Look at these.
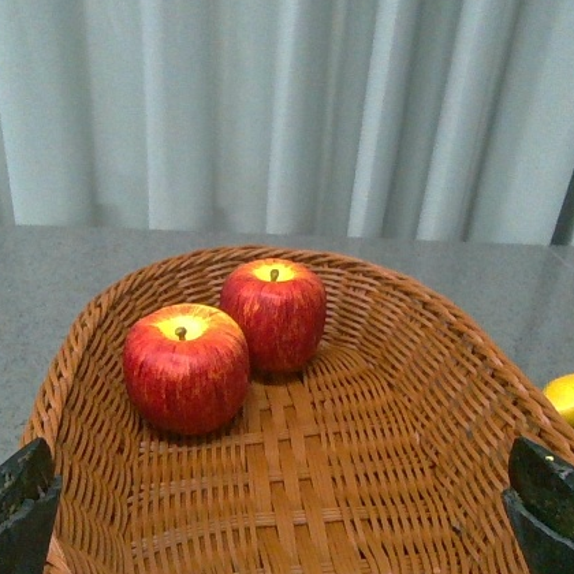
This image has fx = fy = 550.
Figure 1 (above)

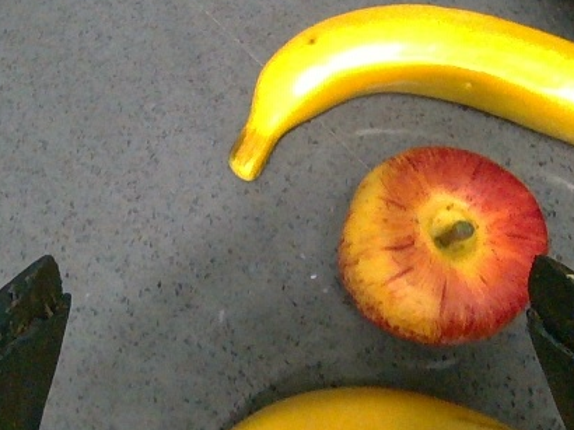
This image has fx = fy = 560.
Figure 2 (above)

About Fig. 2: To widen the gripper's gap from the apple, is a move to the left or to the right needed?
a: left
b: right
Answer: a: left
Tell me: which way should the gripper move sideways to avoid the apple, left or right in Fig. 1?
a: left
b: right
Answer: b: right
